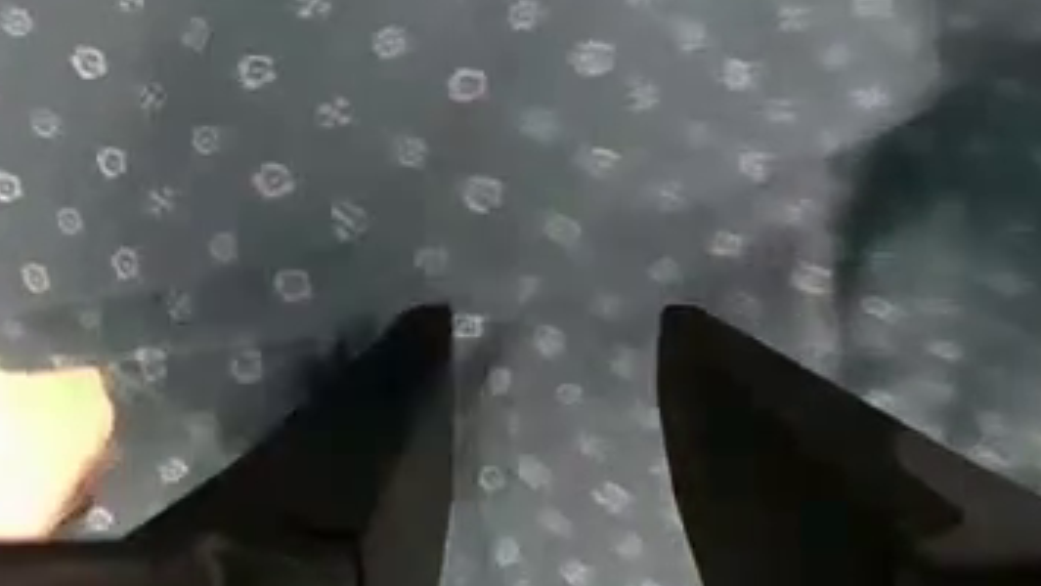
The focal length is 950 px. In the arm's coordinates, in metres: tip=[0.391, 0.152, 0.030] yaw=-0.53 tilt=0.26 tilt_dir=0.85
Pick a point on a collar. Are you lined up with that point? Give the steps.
Collar: at (546, 285)
Going straight down, the gripper lands at: (551, 330)
Offset right in the image ≈ -0.001 m
Offset up in the image ≈ 0.006 m
Image right, in the arm's axes = (cos(yaw), sin(yaw)) = (cos(-0.53), sin(-0.53)) = (0.863, -0.506)
Image up, in the arm's axes = (-sin(yaw), cos(yaw)) = (0.506, 0.863)
Move = offset right · image right + offset up · image up = -0.001 · (0.863, -0.506) + 0.006 · (0.506, 0.863) = (0.002, 0.006) m
Goal = tip + move = (0.391, 0.152) + (0.002, 0.006) = (0.393, 0.158) m
Length of the move = √(0.002² + 0.006²) = 0.006 m
Lined up (within 0.02 m)? 0.006 < 0.02, so yes
